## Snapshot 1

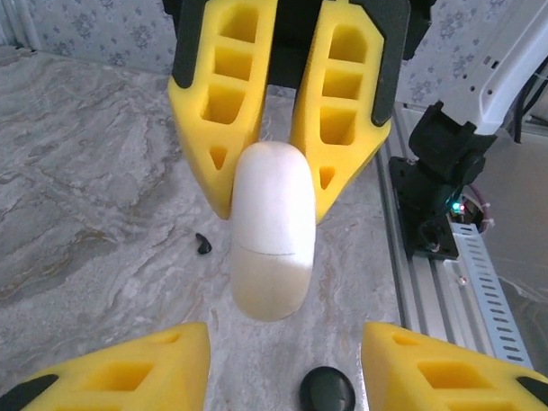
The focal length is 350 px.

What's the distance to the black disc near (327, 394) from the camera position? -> 0.301 m.
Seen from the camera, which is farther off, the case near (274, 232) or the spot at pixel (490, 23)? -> The spot at pixel (490, 23).
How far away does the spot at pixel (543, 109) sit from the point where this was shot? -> 0.763 m.
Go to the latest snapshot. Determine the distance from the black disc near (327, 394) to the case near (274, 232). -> 0.278 m.
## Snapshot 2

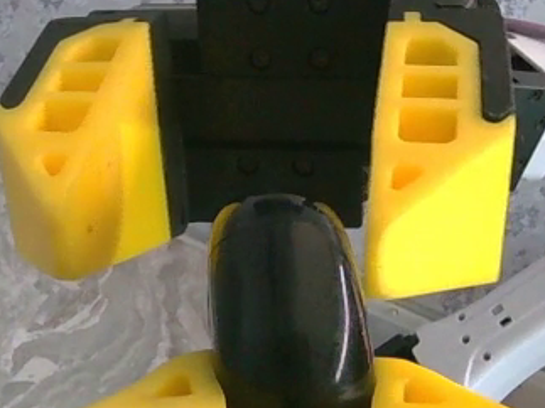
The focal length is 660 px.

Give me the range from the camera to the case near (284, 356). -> 0.075 m.
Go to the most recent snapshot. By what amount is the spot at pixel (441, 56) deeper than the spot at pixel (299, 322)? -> 0.062 m.
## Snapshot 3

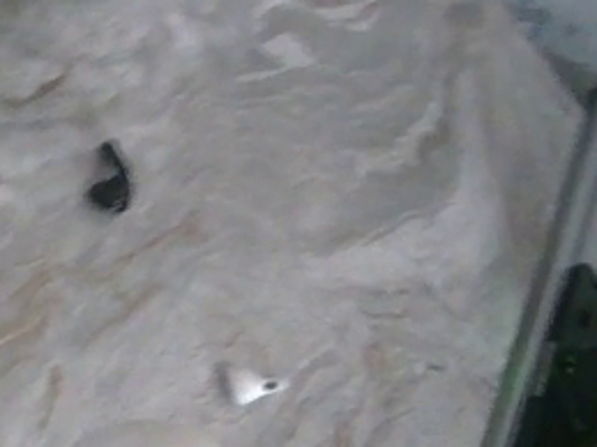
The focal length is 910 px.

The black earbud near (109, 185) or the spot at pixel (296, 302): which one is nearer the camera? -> The black earbud near (109, 185).
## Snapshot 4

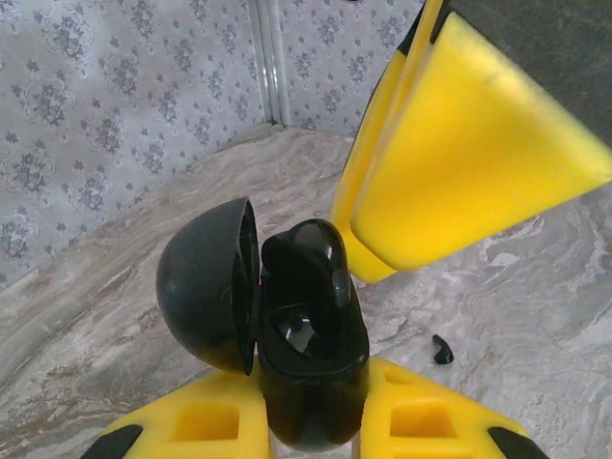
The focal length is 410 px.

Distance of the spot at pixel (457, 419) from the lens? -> 0.064 m.
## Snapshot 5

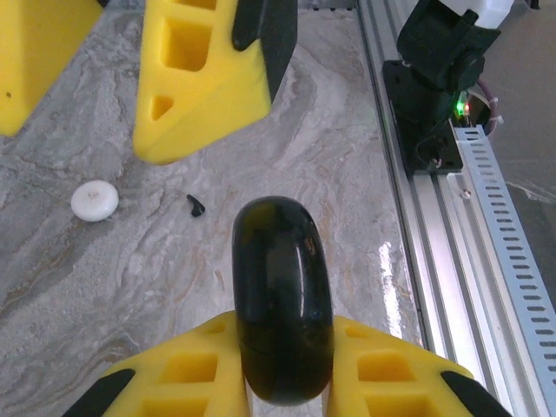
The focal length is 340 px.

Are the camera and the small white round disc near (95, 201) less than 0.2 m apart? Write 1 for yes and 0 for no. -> 0
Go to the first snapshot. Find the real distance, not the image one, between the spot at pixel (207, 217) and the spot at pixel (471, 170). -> 0.326 m.
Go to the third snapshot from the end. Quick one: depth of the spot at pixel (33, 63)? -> 0.352 m.
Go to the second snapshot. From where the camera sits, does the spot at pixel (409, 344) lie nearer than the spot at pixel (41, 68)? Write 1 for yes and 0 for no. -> 0
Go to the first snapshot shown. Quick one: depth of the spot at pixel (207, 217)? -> 0.444 m.
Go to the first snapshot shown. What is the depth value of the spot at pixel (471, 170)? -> 0.416 m.
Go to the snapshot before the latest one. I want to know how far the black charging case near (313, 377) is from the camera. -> 0.068 m.
